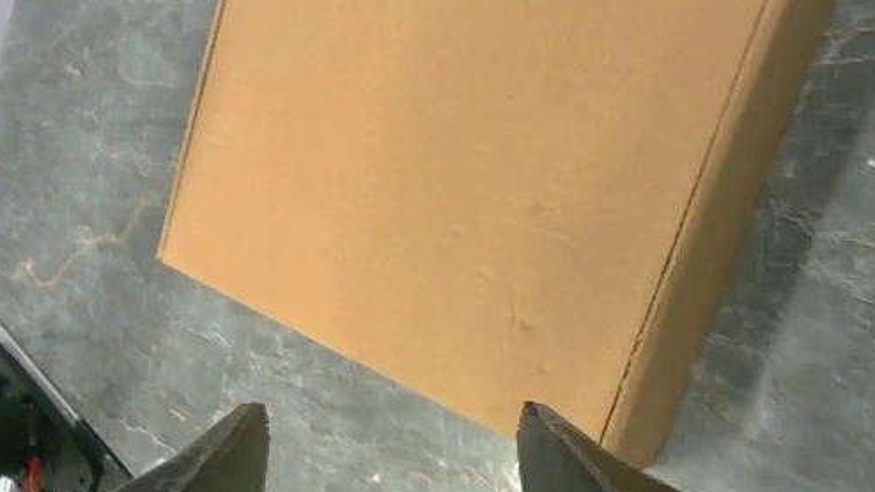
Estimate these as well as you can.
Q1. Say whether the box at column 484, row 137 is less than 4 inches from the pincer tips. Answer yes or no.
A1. no

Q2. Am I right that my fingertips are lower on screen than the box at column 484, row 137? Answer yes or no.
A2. yes

